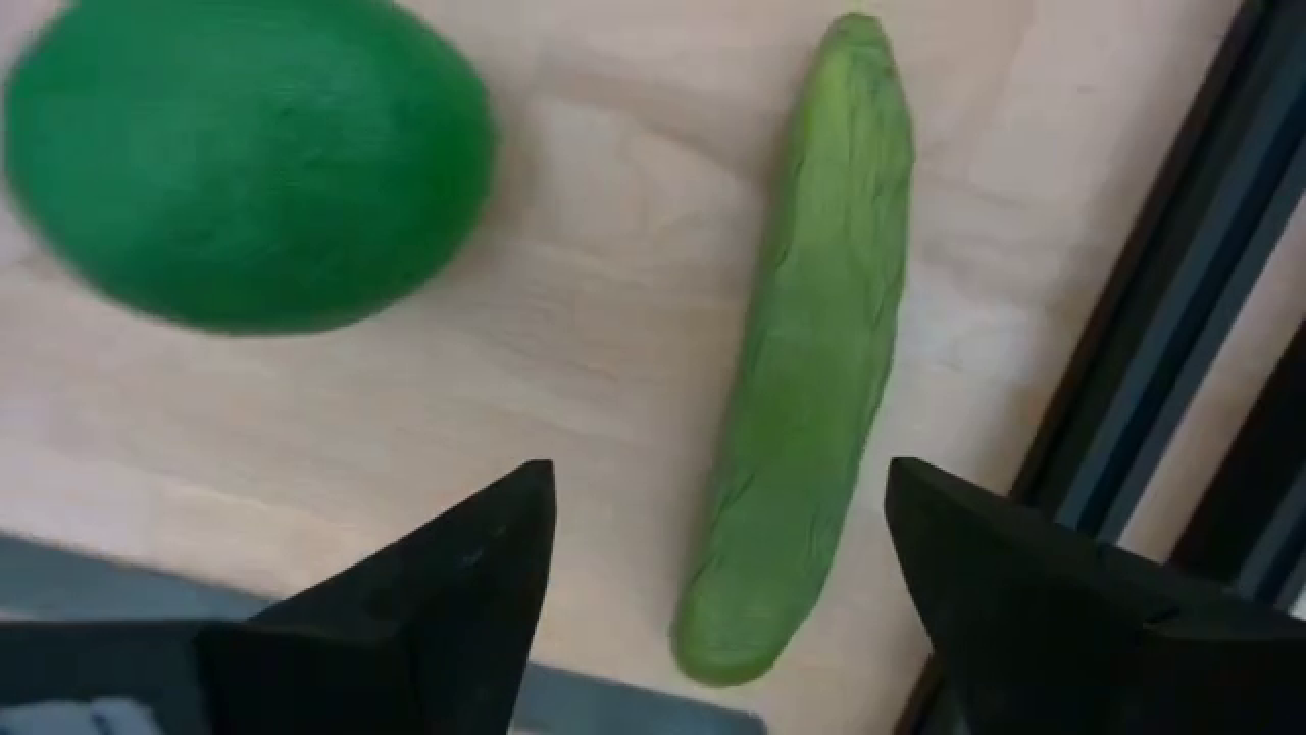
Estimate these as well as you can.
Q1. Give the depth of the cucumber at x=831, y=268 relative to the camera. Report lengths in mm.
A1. 138

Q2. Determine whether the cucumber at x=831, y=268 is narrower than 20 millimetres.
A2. No.

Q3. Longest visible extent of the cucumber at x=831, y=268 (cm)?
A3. 15.2

